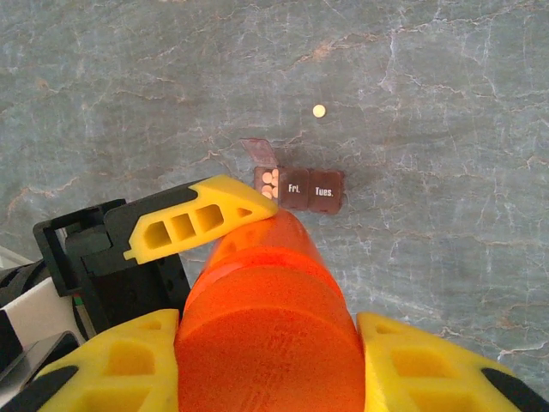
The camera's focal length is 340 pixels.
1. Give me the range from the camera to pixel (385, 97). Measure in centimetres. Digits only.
28.8
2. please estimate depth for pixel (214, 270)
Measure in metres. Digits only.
0.093
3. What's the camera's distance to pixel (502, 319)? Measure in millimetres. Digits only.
285
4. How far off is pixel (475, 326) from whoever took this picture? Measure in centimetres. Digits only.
29.4
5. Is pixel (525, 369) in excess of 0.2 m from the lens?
Yes.
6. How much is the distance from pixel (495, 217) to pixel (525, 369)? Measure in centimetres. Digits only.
13.6
